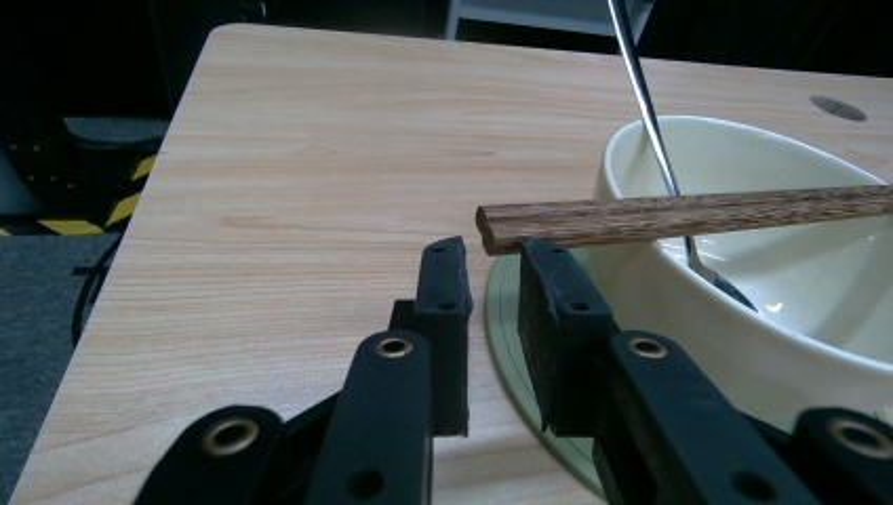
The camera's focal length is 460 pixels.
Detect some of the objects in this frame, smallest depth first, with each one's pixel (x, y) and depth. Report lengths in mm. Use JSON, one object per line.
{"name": "brown wooden chopstick", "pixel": [502, 228], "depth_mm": 124}
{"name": "white ceramic bowl", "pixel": [822, 331], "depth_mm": 175}
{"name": "green round coaster", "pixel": [500, 297], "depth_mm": 188}

